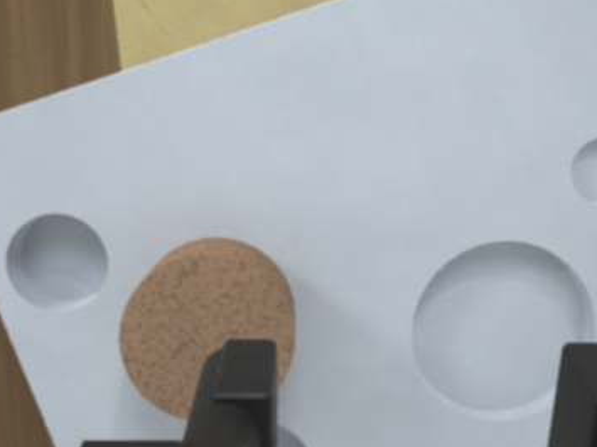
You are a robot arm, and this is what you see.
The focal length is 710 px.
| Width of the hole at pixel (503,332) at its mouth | 53 mm |
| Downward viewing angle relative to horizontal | 80 degrees |
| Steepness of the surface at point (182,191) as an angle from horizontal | 0 degrees |
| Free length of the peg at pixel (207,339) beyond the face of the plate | 21 mm |
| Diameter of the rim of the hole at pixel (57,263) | 27 mm |
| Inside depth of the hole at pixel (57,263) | 11 mm |
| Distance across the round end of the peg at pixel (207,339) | 44 mm |
